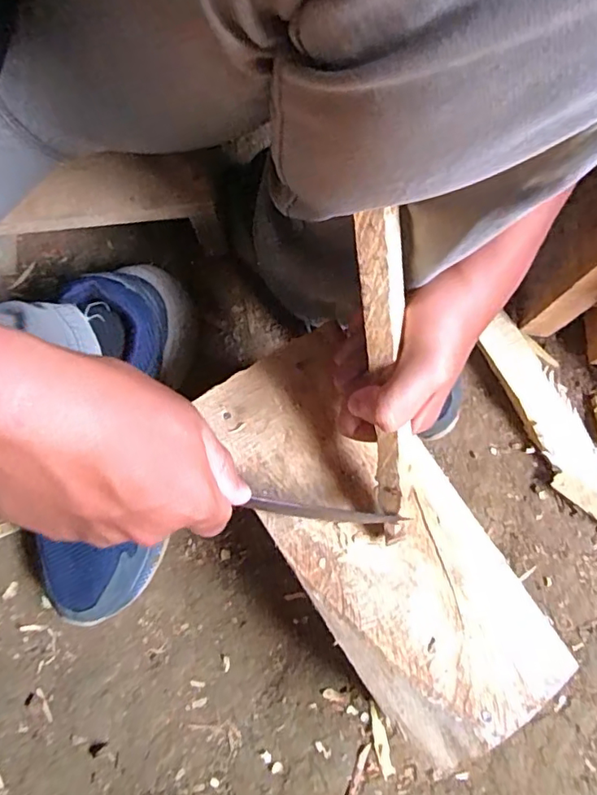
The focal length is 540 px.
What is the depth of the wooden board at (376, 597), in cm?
35.0
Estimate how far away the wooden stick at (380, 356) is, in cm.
29.3
